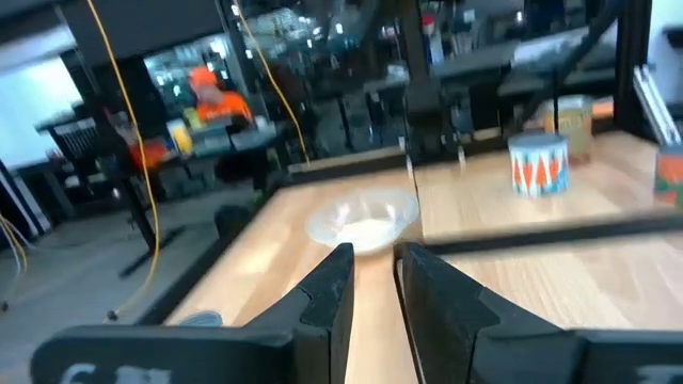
Query: What's the distance from my viewpoint to the spot at pixel (199, 196)? A rough figure will do. Reply in plain English.
Result: The spot at pixel (199, 196) sits about 3.9 meters away.
Query: Let me check the distance from the spot at pixel (14, 176) to the spot at pixel (173, 253). A rough figure will do. Reply in plain English.
Result: It's about 2.2 meters.
Query: Distance of the spot at pixel (331, 175) from the lens? A rough figure will do. Reply in plain English.
Result: That's 0.8 meters.
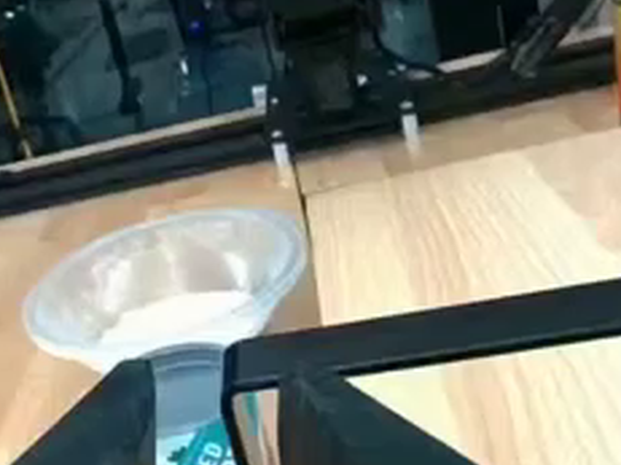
Query: What's the distance from my viewpoint to the spot at pixel (297, 49)? A rough figure will do. Reply in plain English.
Result: The spot at pixel (297, 49) sits about 0.7 meters away.
Query: Let me check the distance from the spot at pixel (297, 49) to the spot at pixel (606, 143). A rough figure will do. Reply in plain English.
Result: It's about 0.3 meters.
Query: Distance of the spot at pixel (383, 57) from the lens? A rough figure will do. Reply in plain English.
Result: That's 0.8 meters.
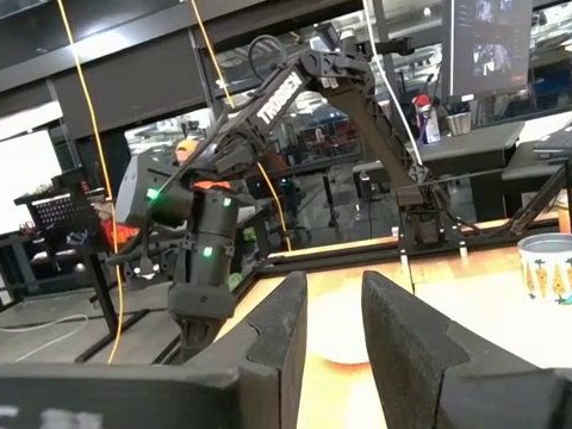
Query: What's the distance from my viewpoint to the spot at pixel (434, 260)? A rough figure will do. Reply in plain English.
Result: The spot at pixel (434, 260) sits about 0.7 meters away.
Query: Let me check the distance from the spot at pixel (209, 303) to the spot at pixel (33, 53). A rough figure will do. Reply in plain English.
Result: It's about 4.2 meters.
Query: Distance of the spot at pixel (76, 98) from the lens? A rough figure will do. Reply in plain English.
Result: That's 3.5 meters.
